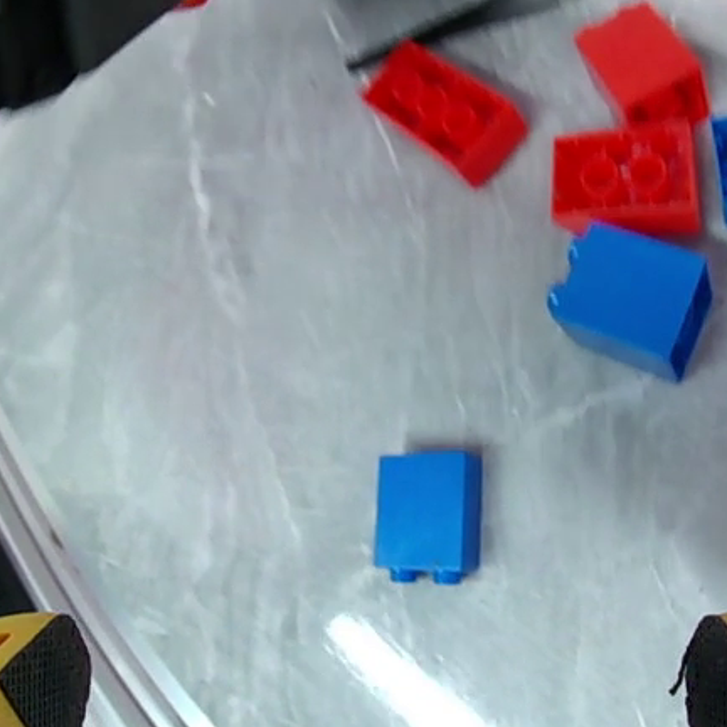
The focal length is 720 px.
<question>If a tool sweeps the chunkier blue block at pixel (631, 298) rightward in the camera image, does the chunkier blue block at pixel (631, 298) get closer to the small blue brick at pixel (428, 512)?</question>
<answer>No.</answer>
<question>If this photo were mirrored horizontally, which would appear on the left, the small blue brick at pixel (428, 512) or the chunkier blue block at pixel (631, 298)?</question>
<answer>The chunkier blue block.</answer>
